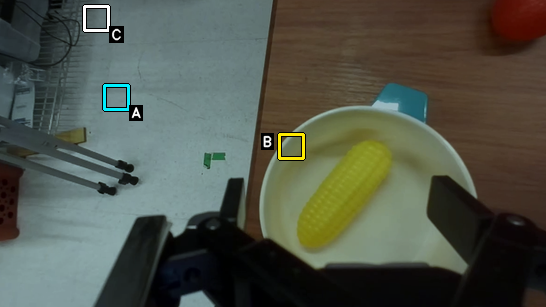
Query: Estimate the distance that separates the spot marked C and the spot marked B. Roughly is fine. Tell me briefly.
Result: About 131cm apart.
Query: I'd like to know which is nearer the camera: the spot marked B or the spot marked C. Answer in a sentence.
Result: The spot marked B is in front.
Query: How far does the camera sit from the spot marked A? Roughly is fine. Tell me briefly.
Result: About 118cm.
